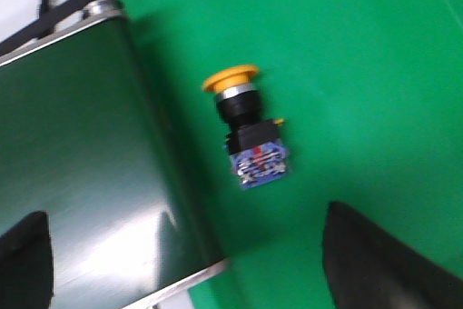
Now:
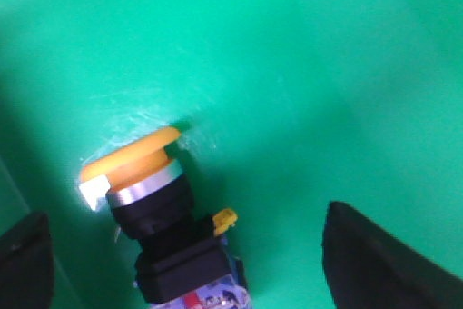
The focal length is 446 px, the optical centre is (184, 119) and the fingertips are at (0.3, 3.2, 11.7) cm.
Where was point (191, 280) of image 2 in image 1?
[257, 138]
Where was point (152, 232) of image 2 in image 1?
[237, 114]
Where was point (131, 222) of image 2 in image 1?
[226, 108]
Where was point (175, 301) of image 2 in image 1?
[247, 150]
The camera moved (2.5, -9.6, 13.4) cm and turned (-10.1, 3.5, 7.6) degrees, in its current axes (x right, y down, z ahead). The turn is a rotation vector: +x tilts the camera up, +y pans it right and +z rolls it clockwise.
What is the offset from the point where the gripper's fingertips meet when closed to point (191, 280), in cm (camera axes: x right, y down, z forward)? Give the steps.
Same point in image 1: (257, 138)
Lens distortion: small
Corrected for the turn = (257, 138) rotated by (10.1, -3.5, -7.6) degrees = (226, 51)
Parallax in y = 51 - 280 = -229 px
Pixels from centre = 51 - 119 = -68 px
Depth = (focal length * move down - pixels from centre * move ahead) / parallax = (446 * (-9.6) - (-68) * 13.4) / (-229) = (-4281.6 - (-911.2)) / (-229) = -3370.4 / (-229) = 14.7 cm
Right of the camera = (x - centre x) * depth / focal length = (191 - 184) * 14.7 / 446 = 0.2 cm
Down from the camera = (y - centre y) * depth / focal length = (280 - 119) * 14.7 / 446 = 5.3 cm
Offset = (right, down, depth) - fingertips = (0.2, 5.3, 14.7) - (0.3, 3.2, 11.7) = (-0.1, 2.1, 3.0) cm
Would closing now pinch that exact spot? no
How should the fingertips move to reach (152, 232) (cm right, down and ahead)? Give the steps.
Same point in image 1: (237, 114)
Lens distortion: small
Corrected for the turn = (237, 114) rotated by (10.1, -3.5, -7.6) degrees = (204, 30)
Parallax in y = 30 - 232 = -202 px
Pixels from centre = 30 - 119 = -89 px
Depth = (focal length * move down - pixels from centre * move ahead) / parallax = (446 * (-9.6) - (-89) * 13.4) / (-202) = (-4281.6 - (-1192.6)) / (-202) = -3089 / (-202) = 15.3 cm
Right of the camera = (x - centre x) * depth / focal length = (152 - 184) * 15.3 / 446 = -1.1 cm
Down from the camera = (y - centre y) * depth / focal length = (232 - 119) * 15.3 / 446 = 3.9 cm
Offset = (right, down, depth) - fingertips = (-1.1, 3.9, 15.3) - (0.3, 3.2, 11.7) = (-1.4, 0.7, 3.6) cm
Would closing now pinch that exact spot? no
